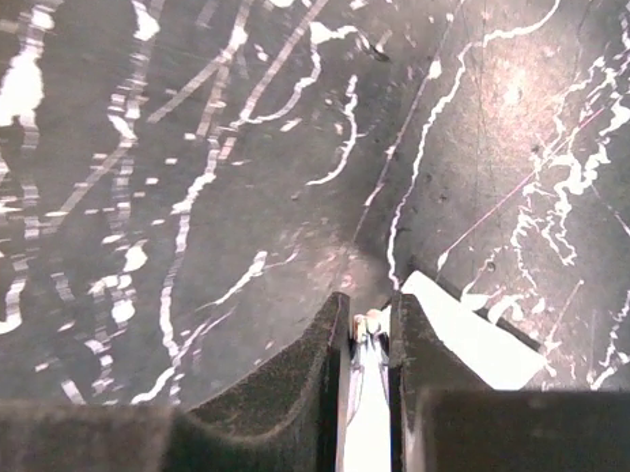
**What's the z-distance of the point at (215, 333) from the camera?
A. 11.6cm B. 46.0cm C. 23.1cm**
C.

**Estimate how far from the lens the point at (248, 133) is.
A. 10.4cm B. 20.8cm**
B.

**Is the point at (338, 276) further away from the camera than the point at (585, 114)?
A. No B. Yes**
B.

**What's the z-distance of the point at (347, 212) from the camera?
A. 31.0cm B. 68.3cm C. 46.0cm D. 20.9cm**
D.

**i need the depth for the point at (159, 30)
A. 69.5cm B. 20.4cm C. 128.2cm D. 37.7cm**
B.

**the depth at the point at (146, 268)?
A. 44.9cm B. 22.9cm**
B.

